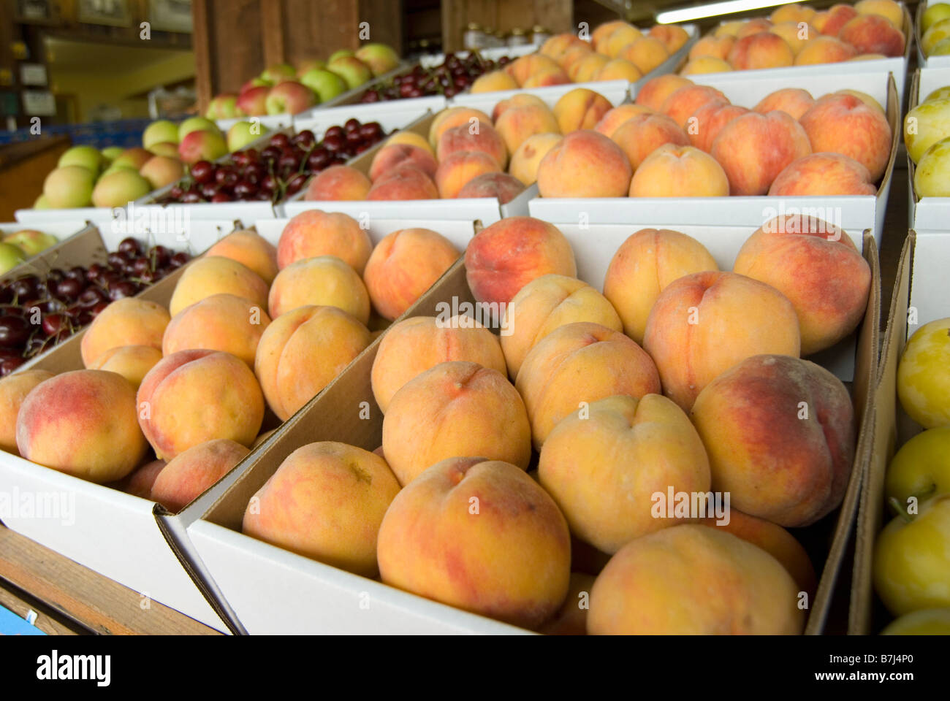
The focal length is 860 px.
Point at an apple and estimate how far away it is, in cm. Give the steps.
Location: (120, 189)
Edges: (92, 196), (148, 182)
Apparent size = √((148 − 92)² + (196 − 182)²) = 58 px
Physical size ≈ 7.5 cm
Distance from the camera = focal length × physical size ÷ apparent size = 860 × 7.5 ÷ 58 = 111.2 cm
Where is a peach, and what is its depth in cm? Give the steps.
Location: (693, 588)
Edges: (595, 586), (796, 590)
Apparent size = √((796 − 595)² + (590 − 586)²) = 201 px
Physical size ≈ 7.3 cm
Distance from the camera = focal length × physical size ÷ apparent size = 860 × 7.3 ÷ 201 = 31.2 cm
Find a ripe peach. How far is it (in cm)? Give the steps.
Location: (478, 540)
Edges: (389, 510), (569, 575)
Apparent size = √((569 − 389)² + (575 − 510)²) = 191 px
Physical size ≈ 7.6 cm
Distance from the camera = focal length × physical size ÷ apparent size = 860 × 7.6 ÷ 191 = 34.2 cm
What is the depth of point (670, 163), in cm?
61.9
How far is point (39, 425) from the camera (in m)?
0.509
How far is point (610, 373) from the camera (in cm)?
42.1
